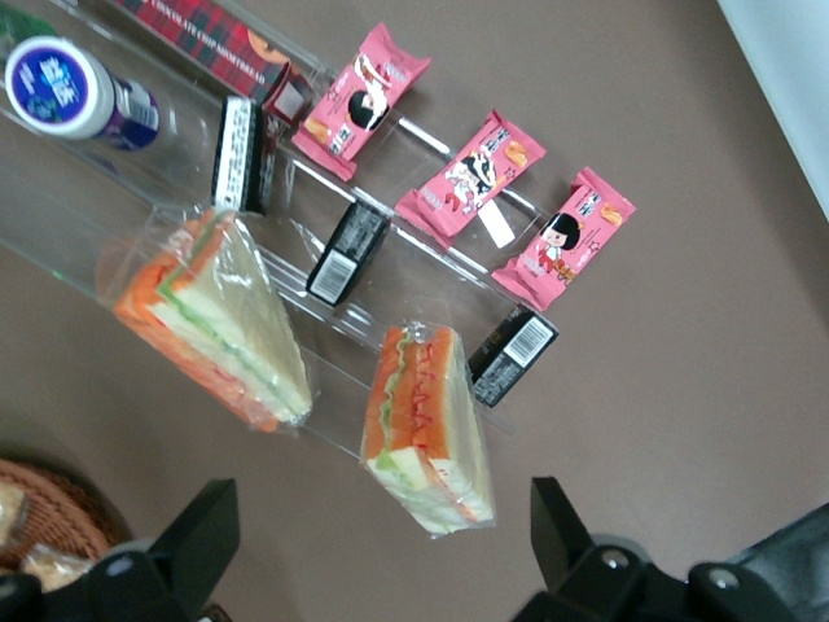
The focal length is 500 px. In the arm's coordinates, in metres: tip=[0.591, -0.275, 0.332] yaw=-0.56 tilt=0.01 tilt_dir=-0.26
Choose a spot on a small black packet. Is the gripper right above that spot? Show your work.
Small black packet: pixel (520, 340)
Spot straight below the gripper: (402, 373)
Offset right in the image ≈ 0.081 m
Offset up in the image ≈ 0.007 m
Image right, in the arm's axes = (cos(yaw), sin(yaw)) = (cos(-0.56), sin(-0.56)) = (0.847, -0.531)
Image up, in the arm's axes = (-sin(yaw), cos(yaw)) = (0.531, 0.847)
Move = offset right * image right + offset up * image up = 0.081 * (0.847, -0.531) + 0.007 * (0.531, 0.847) = (0.072, -0.037) m
Target = tip + move = (0.591, -0.275) + (0.072, -0.037) = (0.663, -0.312) m
Distance to move = sqrt(0.072^2 + (-0.037)^2) = 0.081 m
Lined up (within 0.02 m)? 0.081 >= 0.02, so no
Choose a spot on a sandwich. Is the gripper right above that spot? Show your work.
Sandwich: pixel (421, 450)
Spot straight below the gripper: (402, 373)
Offset right in the image ≈ 0.011 m
Offset up in the image ≈ -0.026 m
Image right, in the arm's axes = (cos(yaw), sin(yaw)) = (cos(-0.56), sin(-0.56)) = (0.847, -0.531)
Image up, in the arm's axes = (-sin(yaw), cos(yaw)) = (0.531, 0.847)
Move = offset right * image right + offset up * image up = 0.011 * (0.847, -0.531) + (-0.026) * (0.531, 0.847) = (-0.004, -0.028) m
Target = tip + move = (0.591, -0.275) + (-0.004, -0.028) = (0.587, -0.303) m
Distance to move = sqrt((-0.004)^2 + (-0.028)^2) = 0.028 m
Lined up (within 0.02 m)? 0.028 >= 0.02, so no
